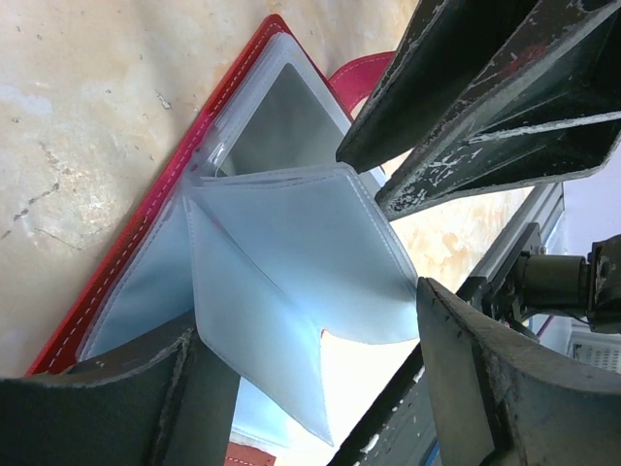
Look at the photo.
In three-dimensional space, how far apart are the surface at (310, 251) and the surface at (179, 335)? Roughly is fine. 5 centimetres.
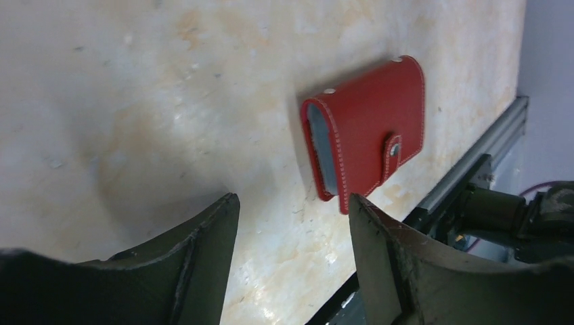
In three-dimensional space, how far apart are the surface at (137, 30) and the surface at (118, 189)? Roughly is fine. 6 centimetres.
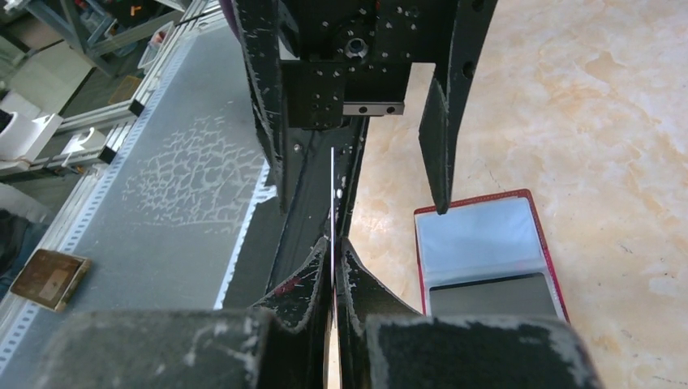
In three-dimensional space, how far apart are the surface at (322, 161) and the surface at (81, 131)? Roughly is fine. 66 centimetres.
